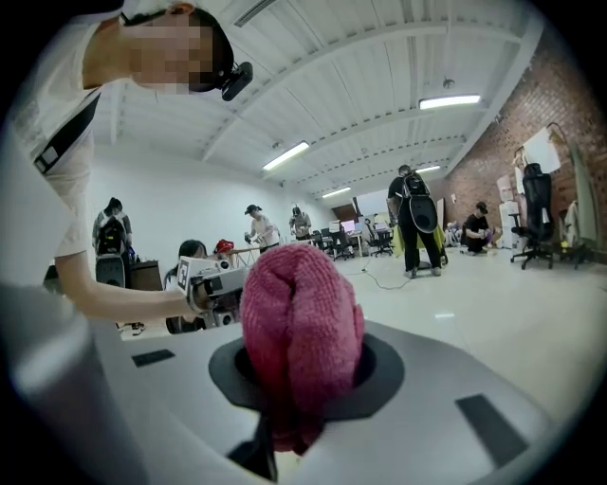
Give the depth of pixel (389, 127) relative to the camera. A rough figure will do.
It's 2.44 metres away.
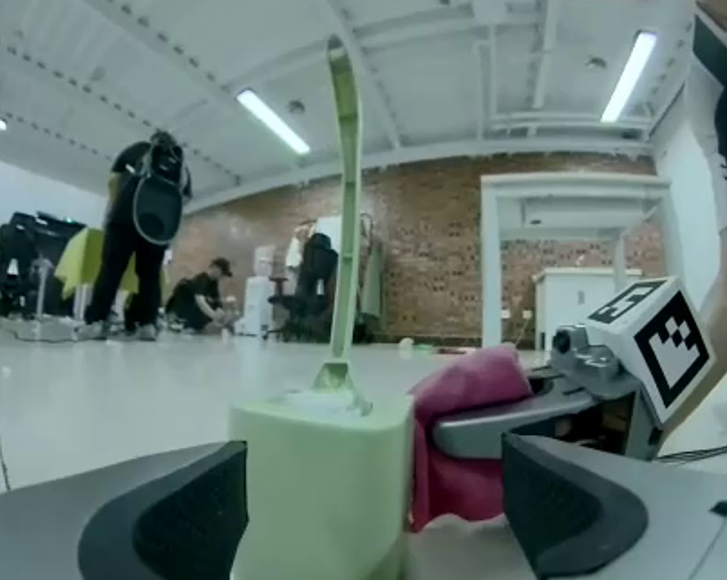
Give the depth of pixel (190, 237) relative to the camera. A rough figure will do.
It's 5.21 metres away.
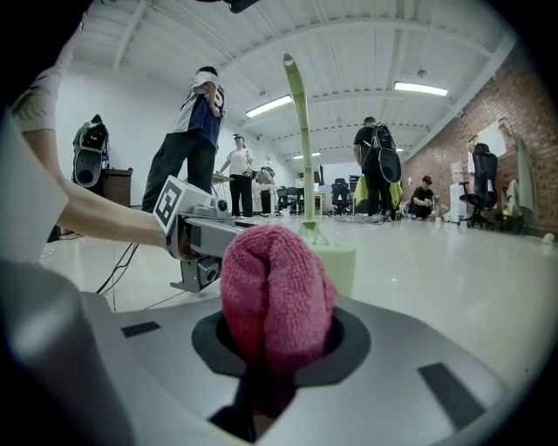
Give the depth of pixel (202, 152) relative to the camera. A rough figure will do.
It's 0.85 metres away.
